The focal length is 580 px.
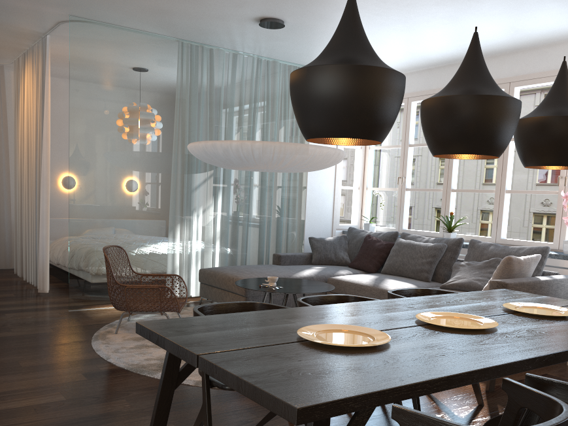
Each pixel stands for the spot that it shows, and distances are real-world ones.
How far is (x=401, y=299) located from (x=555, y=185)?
61.7 metres

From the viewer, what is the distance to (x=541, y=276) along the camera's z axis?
4.74m

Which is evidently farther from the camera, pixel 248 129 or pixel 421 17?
pixel 248 129

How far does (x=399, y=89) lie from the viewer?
2005 millimetres

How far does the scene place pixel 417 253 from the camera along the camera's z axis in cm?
592

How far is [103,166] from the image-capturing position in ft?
18.9

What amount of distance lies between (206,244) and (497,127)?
450cm

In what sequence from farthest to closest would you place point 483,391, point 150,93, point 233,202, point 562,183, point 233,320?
point 233,202 > point 150,93 > point 562,183 > point 483,391 > point 233,320

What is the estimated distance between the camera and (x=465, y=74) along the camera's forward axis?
96.7 inches

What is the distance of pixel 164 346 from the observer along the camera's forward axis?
2.06m

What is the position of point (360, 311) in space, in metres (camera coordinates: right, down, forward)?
(0.36, 0.47, 2.72)

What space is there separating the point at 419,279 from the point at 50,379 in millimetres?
3627

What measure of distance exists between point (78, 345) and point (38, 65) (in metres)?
3.58

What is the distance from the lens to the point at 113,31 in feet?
18.9

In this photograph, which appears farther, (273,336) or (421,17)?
(421,17)

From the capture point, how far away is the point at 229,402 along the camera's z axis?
3279 mm

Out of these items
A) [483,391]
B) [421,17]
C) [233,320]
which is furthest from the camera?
[421,17]

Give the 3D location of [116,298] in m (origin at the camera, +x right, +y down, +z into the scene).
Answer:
(-1.38, 0.70, 4.68)

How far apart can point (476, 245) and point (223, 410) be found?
133 inches

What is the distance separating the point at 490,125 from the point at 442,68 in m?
4.74

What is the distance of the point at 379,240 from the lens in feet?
21.4

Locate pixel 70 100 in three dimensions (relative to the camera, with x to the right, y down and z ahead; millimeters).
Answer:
(-2007, -1054, 5555)

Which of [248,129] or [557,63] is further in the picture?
[248,129]
